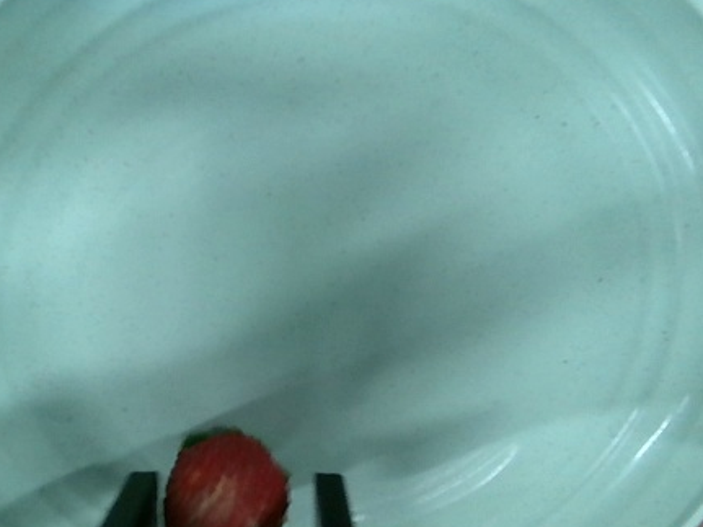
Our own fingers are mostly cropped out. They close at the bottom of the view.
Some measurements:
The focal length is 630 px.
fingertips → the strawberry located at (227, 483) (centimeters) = 3
